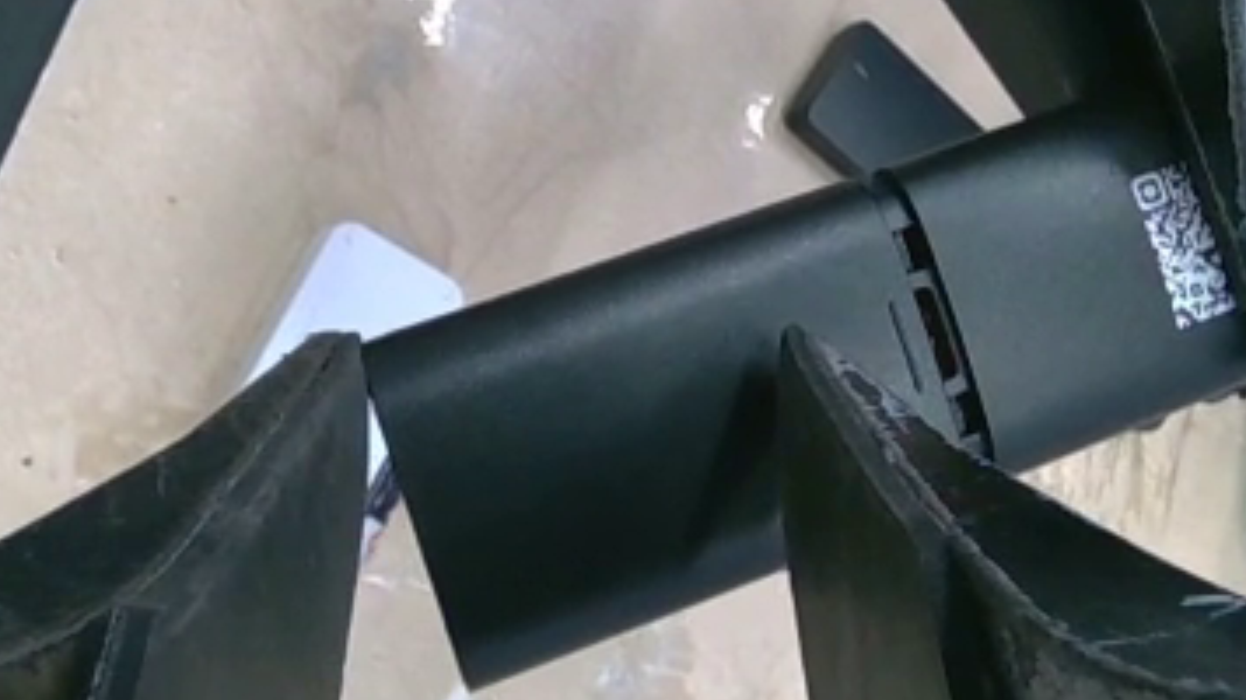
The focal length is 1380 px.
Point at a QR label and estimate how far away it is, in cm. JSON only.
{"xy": [1167, 201], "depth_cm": 16.1}
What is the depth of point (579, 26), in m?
0.355
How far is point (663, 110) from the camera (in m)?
0.362
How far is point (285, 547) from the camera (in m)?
0.103
